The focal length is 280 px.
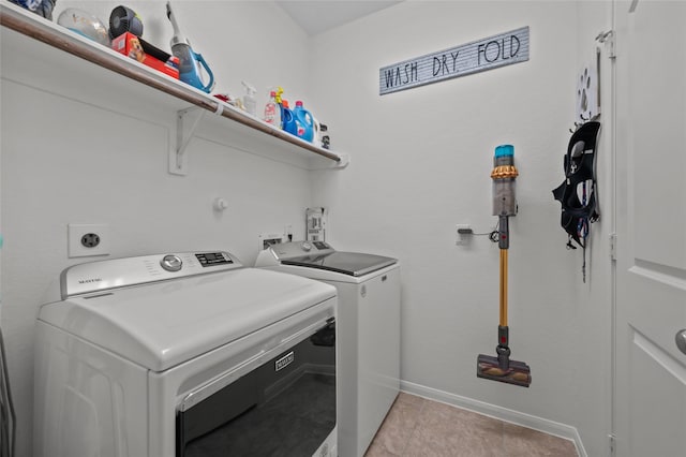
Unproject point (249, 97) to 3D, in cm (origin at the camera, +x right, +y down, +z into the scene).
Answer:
(-53, -74, 157)

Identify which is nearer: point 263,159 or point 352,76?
point 263,159

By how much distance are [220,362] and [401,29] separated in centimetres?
239

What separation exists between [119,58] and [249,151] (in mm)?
862

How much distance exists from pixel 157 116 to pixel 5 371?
1.05 m

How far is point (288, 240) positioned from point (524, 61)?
193 cm

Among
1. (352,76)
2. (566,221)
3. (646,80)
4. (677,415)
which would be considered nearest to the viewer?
(677,415)

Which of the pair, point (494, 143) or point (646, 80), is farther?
point (494, 143)

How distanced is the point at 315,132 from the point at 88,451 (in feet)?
6.24

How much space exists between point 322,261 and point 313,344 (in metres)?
0.63

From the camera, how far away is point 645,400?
2.77 ft

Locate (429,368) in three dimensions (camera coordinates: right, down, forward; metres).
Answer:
(0.61, 0.99, 1.96)

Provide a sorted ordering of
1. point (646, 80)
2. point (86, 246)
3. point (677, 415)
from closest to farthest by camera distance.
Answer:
1. point (677, 415)
2. point (646, 80)
3. point (86, 246)

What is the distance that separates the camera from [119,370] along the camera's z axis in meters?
0.62

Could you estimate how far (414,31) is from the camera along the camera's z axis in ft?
6.62

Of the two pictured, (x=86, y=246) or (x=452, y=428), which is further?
(x=452, y=428)

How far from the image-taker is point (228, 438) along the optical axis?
29.2 inches

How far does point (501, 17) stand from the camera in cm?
175

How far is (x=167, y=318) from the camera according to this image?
2.30 feet

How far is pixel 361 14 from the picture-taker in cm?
217

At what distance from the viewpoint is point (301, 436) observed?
1.01m

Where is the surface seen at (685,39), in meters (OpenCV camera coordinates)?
(0.82, -0.45, 0.67)

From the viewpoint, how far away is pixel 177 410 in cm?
60
